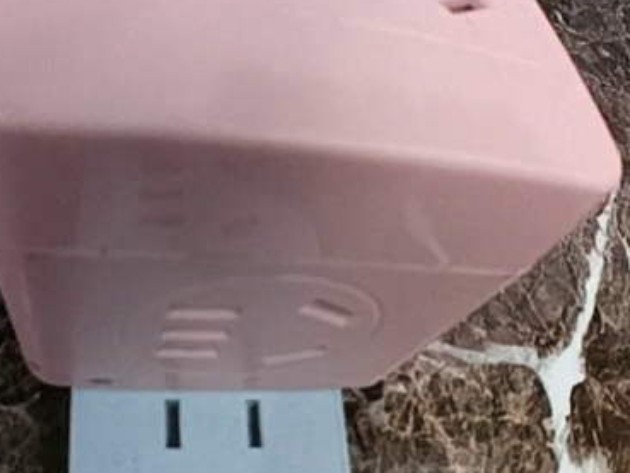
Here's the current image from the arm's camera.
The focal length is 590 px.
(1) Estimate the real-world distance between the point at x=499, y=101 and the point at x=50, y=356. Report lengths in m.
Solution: 0.062
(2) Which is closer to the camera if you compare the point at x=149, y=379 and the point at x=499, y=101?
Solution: point at x=499, y=101
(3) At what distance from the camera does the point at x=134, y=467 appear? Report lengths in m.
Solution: 0.079
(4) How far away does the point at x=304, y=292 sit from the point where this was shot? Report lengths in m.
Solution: 0.062
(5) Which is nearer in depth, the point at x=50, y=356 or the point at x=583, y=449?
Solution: point at x=50, y=356
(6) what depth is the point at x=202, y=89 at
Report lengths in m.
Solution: 0.042
